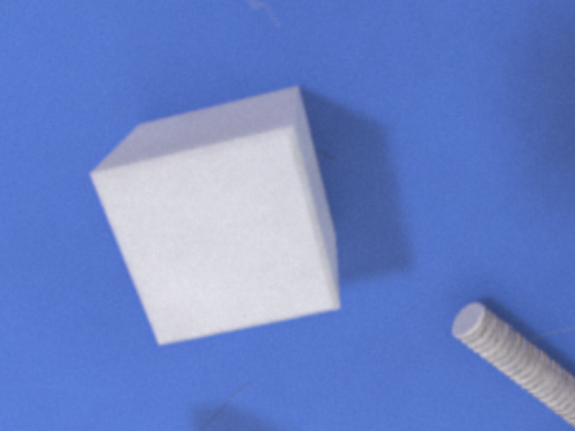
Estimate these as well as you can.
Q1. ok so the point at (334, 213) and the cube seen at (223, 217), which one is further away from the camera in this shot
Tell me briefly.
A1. The point at (334, 213) lies farther out.

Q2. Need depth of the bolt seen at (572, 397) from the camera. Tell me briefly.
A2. About 118 mm.

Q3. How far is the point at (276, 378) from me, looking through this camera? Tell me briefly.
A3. Roughly 130 mm.

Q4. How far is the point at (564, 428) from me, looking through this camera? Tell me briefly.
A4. It's about 133 mm away.

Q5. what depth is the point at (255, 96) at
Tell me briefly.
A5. The depth is 107 mm.

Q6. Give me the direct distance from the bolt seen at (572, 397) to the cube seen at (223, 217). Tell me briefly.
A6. Looks like 79 mm.

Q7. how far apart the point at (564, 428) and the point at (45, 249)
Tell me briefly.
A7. I'd say 113 mm.

